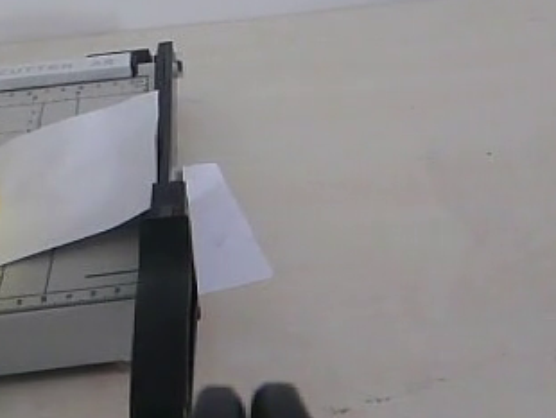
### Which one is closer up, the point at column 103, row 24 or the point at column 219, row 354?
The point at column 219, row 354

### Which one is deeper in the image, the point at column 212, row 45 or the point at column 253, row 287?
The point at column 212, row 45

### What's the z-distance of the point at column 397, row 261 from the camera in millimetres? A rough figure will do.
Roughly 429 millimeters

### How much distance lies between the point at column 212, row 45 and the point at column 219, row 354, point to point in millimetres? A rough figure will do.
Roughly 313 millimeters

